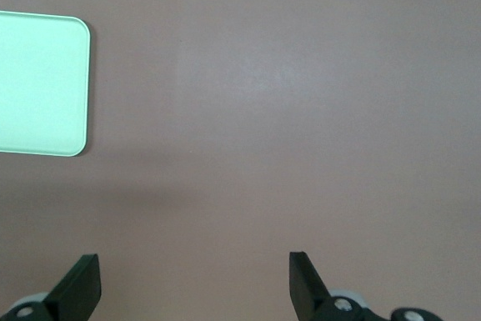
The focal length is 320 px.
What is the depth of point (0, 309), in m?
0.66
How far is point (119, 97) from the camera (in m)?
0.63
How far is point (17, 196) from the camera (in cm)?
63.9
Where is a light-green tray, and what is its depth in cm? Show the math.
Position in the image: (18, 64)
Edges: (14, 152), (19, 13)
Span in the image = √((19 - 14)² + (152 - 13)²) = 139 px
Actual span ≈ 26.6 cm
Depth = focal length × actual span / span in the image = 320 × 26.6 / 139 = 61.2 cm
